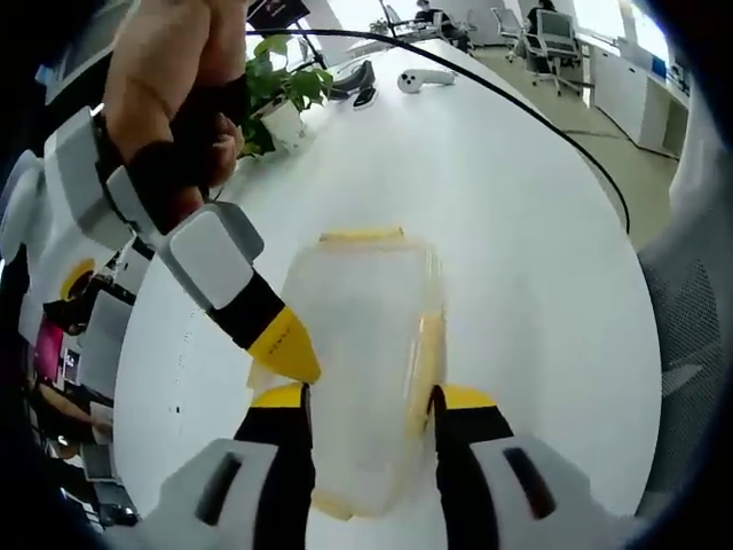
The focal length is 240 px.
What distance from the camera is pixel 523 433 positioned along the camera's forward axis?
0.12 m

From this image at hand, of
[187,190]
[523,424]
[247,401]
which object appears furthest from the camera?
[247,401]

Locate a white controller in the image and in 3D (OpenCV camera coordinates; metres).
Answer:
[422,79], at (0.114, -0.437, 0.405)

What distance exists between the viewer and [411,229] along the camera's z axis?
0.24 meters

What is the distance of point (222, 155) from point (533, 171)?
30.3cm

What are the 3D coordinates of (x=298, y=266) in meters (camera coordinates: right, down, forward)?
(-0.086, -0.010, 0.278)

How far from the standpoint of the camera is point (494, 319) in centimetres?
17.2

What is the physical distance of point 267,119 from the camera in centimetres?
36.8

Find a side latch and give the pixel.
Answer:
(426, 355)

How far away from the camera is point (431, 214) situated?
24.4 centimetres

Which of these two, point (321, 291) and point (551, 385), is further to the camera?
point (321, 291)

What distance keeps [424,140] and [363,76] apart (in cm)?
43.1

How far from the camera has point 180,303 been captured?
1.199 feet

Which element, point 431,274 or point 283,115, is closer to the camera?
point 431,274

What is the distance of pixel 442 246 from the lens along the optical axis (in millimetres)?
221

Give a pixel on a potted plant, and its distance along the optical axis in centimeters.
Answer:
(275, 97), 36.7 centimeters

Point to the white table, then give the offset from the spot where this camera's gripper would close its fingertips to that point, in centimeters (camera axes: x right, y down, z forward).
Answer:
(504, 206), offset (14.0, -12.0, 9.2)

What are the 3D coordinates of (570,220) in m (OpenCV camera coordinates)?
(0.202, -0.055, 0.179)

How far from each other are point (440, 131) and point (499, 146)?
10.0cm

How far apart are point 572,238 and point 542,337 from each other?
0.10 meters

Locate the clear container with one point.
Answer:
(367, 344)

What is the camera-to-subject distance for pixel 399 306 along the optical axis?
20.8cm
